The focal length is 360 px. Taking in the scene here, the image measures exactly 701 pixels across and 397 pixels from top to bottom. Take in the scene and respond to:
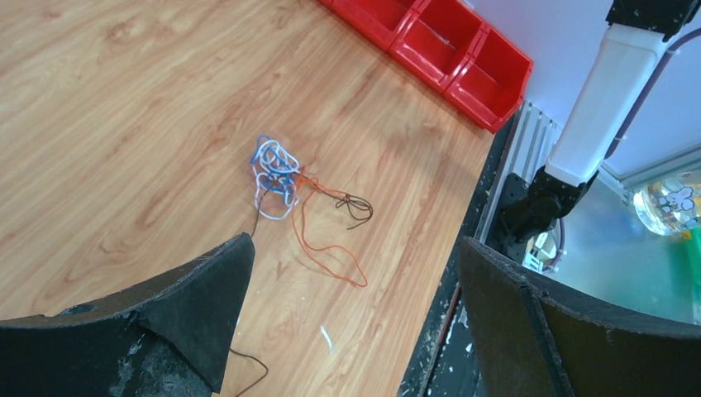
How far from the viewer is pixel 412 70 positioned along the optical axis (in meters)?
0.64

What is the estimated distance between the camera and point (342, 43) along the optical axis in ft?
2.02

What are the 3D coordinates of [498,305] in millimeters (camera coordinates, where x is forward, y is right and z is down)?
(107, 43, 31)

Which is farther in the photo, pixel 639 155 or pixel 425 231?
pixel 639 155

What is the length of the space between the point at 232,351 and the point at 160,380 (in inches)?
13.34

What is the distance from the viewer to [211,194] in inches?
17.18

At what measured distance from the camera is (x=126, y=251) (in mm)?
379

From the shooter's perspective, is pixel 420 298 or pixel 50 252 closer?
pixel 50 252

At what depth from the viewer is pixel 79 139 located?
401mm

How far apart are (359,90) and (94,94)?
1.194 feet

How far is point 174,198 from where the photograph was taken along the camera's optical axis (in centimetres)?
41.9

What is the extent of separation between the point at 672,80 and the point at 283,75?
665 millimetres

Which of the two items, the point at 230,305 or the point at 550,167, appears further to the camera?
the point at 550,167

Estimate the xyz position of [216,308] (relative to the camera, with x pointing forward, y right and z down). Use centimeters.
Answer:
(11.1, -4.3, 3.3)

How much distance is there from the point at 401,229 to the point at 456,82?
28.5 centimetres

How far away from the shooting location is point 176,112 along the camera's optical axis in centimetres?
45.7

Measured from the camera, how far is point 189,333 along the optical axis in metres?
0.09
